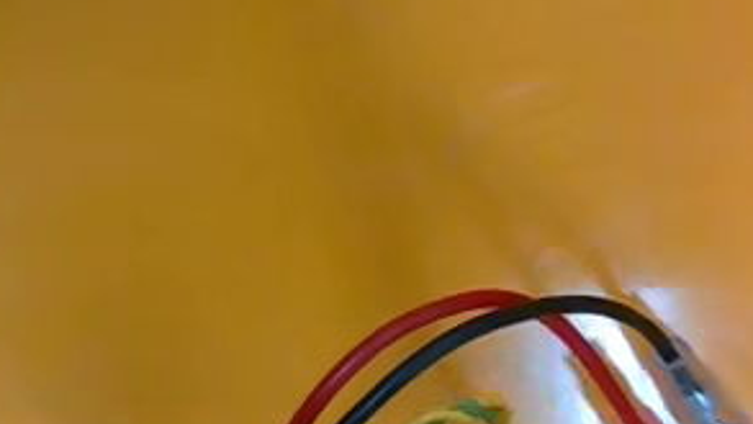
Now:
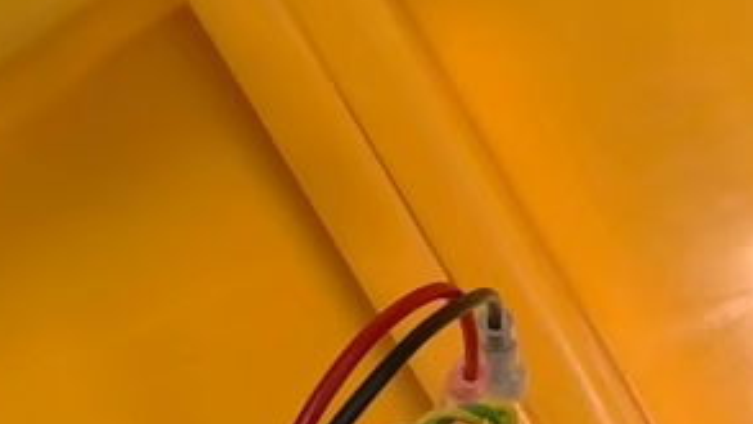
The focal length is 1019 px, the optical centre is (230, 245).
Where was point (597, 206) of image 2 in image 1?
out of view
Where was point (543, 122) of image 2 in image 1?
out of view
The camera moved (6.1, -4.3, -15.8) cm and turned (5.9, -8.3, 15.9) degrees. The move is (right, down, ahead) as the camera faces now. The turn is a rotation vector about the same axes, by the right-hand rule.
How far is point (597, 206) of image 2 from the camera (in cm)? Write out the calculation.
Same point in image 1: out of view, so can't triangulate
Depth by eye ~ 25.0 cm
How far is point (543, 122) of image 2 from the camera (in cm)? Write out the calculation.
Same point in image 1: out of view, so can't triangulate
Depth by eye ~ 24.7 cm
